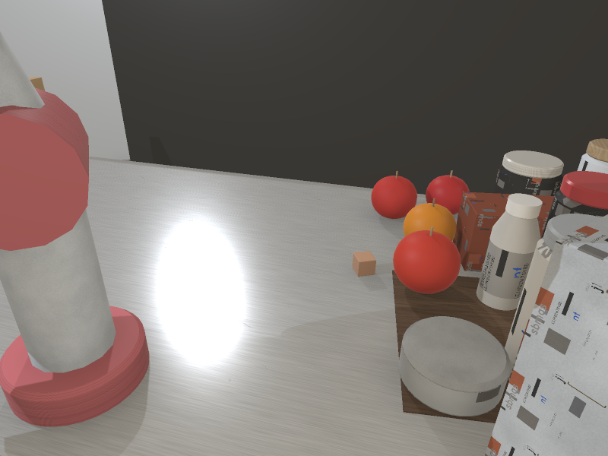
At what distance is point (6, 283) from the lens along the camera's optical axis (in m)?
0.294

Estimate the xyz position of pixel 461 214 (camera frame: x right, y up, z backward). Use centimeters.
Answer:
(19.6, 1.7, -54.3)

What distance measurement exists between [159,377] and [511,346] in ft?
0.966

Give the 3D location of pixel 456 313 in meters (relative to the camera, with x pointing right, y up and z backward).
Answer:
(0.157, -0.088, -0.450)

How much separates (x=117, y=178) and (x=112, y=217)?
159 mm

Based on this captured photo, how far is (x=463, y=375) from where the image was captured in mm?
331

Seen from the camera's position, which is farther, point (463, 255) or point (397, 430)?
point (463, 255)

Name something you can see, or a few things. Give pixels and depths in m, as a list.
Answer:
- can (454, 365): 0.339 m
- bottle (510, 253): 0.426 m
- cube (364, 264): 0.500 m

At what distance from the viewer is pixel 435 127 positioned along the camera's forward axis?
913 mm

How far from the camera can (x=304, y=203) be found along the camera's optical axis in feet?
2.243

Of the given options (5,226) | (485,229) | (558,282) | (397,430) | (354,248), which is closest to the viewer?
(558,282)

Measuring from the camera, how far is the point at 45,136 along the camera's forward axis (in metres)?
0.243

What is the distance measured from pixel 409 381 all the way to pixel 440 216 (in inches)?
9.30

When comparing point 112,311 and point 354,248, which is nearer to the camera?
point 112,311

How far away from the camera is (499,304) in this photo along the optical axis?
453 mm

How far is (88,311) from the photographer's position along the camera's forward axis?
1.052ft

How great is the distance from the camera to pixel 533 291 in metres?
0.326

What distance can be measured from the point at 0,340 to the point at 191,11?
2.536 ft
